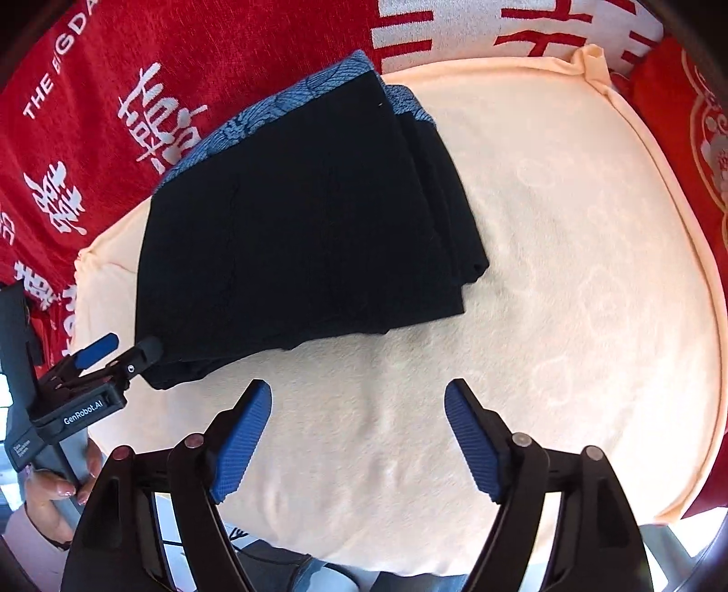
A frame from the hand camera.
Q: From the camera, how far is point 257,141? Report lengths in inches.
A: 6.6 in.
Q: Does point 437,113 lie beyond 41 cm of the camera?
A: No.
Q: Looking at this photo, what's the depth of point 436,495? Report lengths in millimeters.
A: 158 mm.
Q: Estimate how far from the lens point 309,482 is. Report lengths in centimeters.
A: 18.6 cm.
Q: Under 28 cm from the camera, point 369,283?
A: Yes.
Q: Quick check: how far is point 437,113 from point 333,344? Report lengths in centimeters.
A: 19.9 cm.
